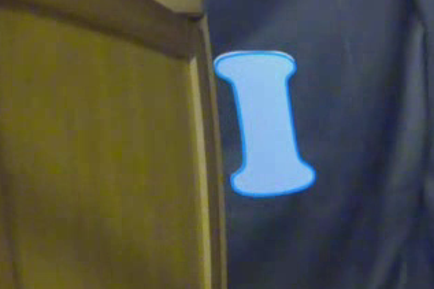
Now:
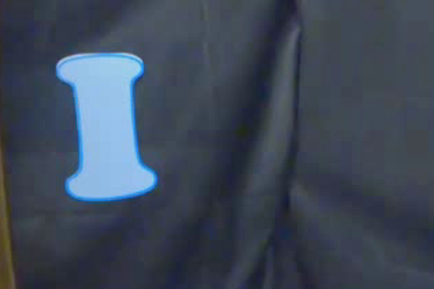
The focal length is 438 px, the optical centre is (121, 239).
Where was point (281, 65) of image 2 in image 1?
[411, 63]
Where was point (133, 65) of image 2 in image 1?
[286, 62]
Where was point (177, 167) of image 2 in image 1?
[331, 163]
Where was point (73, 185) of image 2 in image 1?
[238, 181]
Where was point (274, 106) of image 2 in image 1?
[408, 103]
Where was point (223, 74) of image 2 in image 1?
[364, 73]
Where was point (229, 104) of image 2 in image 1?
[371, 102]
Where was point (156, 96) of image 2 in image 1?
[308, 94]
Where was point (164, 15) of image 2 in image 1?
[305, 15]
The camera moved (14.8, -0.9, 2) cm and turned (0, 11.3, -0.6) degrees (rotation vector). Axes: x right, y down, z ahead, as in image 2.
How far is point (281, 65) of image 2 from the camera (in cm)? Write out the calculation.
Match in image 1: (411, 63)
Lens distortion: too large to triangulate
Depth ≈ 87.1 cm
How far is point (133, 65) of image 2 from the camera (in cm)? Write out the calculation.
Match in image 1: (286, 62)
Lens distortion: too large to triangulate
Depth ≈ 76.8 cm
